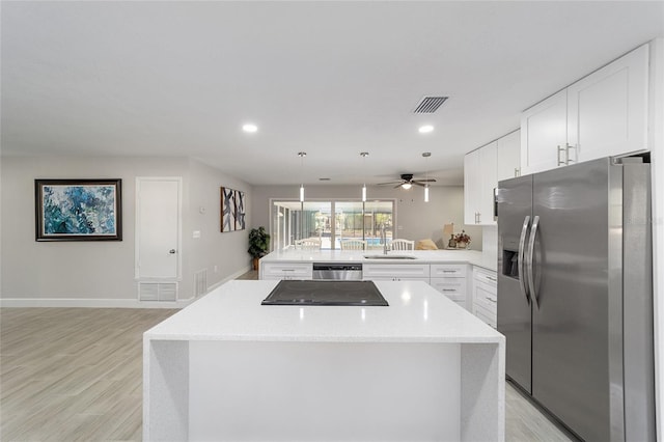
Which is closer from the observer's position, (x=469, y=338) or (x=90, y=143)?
(x=469, y=338)

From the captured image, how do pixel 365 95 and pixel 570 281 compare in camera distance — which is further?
pixel 365 95

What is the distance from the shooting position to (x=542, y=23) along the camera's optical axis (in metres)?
1.47

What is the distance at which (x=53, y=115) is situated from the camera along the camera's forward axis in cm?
280

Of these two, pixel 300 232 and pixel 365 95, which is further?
pixel 300 232

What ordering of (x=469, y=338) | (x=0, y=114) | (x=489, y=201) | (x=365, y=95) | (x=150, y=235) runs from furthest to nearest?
(x=150, y=235) → (x=489, y=201) → (x=0, y=114) → (x=365, y=95) → (x=469, y=338)

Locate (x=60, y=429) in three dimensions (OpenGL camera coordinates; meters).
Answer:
(-1.77, -1.36, -1.97)

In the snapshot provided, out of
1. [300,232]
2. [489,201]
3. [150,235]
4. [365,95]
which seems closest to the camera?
[365,95]

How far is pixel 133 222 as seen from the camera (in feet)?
15.2

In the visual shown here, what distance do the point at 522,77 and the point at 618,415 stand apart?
205 cm

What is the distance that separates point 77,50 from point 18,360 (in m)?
3.04

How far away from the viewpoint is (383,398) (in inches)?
63.0

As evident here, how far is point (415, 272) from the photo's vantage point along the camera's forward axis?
3.76 meters

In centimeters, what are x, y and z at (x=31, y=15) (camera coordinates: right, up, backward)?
(-143, 98, -144)

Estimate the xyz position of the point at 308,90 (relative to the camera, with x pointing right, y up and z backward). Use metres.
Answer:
(-0.17, 0.97, -2.25)

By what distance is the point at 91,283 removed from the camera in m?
4.67

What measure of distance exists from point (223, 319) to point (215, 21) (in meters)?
1.43

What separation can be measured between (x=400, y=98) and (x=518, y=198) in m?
1.20

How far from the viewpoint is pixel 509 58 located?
5.91 ft

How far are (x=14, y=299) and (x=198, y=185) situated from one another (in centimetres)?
329

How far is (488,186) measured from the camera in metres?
3.79

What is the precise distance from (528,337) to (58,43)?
11.5ft

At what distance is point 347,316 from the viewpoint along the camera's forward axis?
1449 mm
